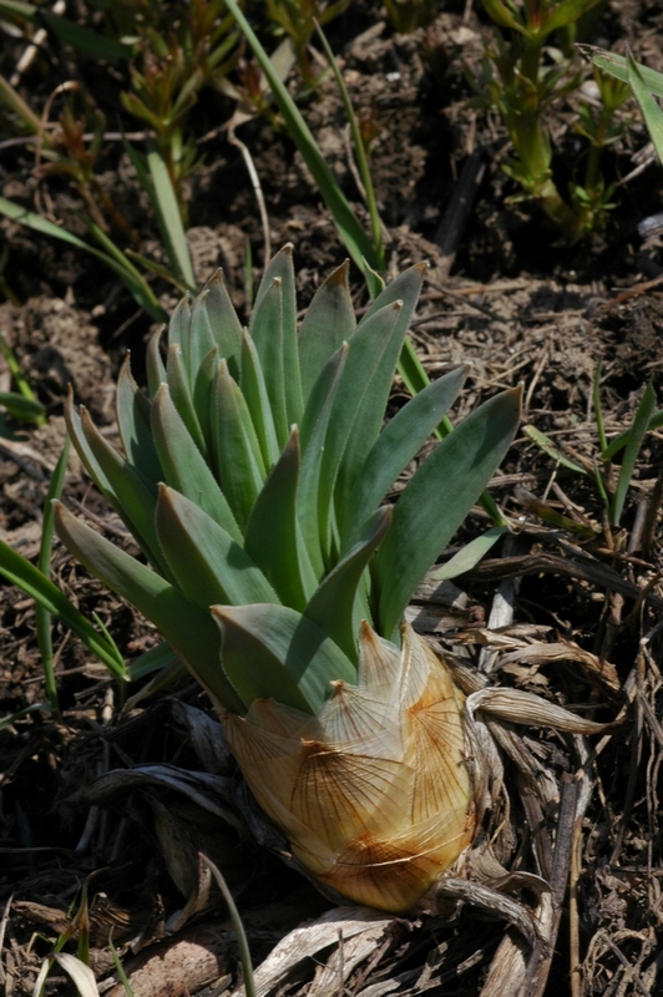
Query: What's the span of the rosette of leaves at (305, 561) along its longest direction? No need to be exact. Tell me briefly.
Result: Around 0.13m long.
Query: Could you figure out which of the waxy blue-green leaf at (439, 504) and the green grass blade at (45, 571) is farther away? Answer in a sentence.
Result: The more distant is the green grass blade.
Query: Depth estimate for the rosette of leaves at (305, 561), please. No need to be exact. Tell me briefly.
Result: Close to 0.30m.
